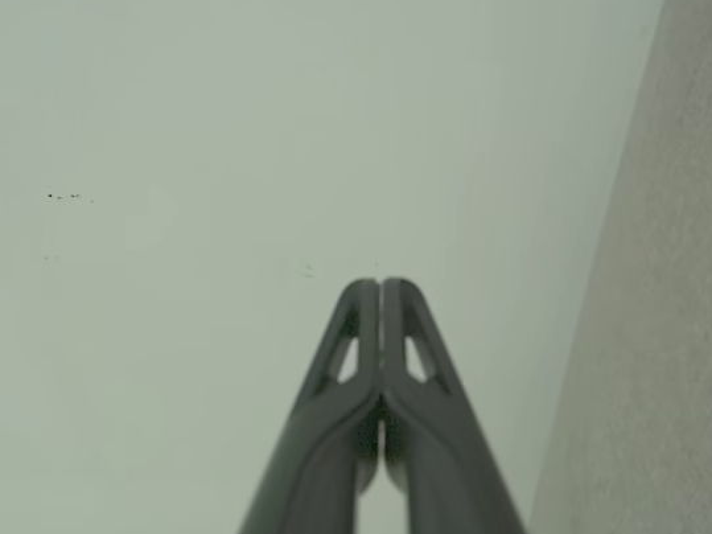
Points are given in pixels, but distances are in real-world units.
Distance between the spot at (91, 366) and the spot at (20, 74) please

37.2 cm

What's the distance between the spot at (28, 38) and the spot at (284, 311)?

37.5 cm

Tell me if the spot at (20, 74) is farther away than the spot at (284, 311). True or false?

false

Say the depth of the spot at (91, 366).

81.9 cm

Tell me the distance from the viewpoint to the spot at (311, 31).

55.9 cm

